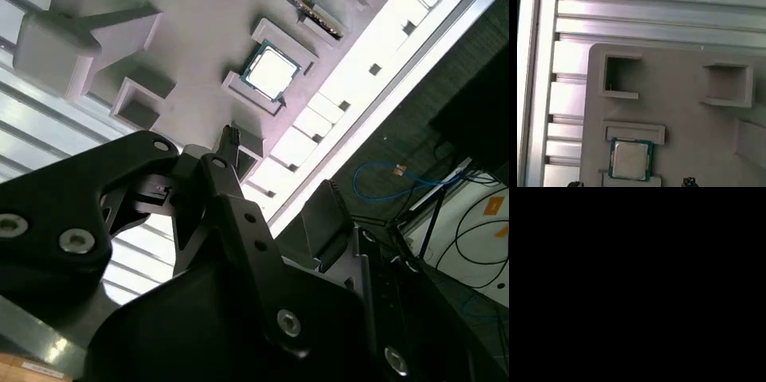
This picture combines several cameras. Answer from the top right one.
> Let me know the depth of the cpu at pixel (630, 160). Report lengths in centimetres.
29.1 cm
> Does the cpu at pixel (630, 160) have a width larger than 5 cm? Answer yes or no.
No
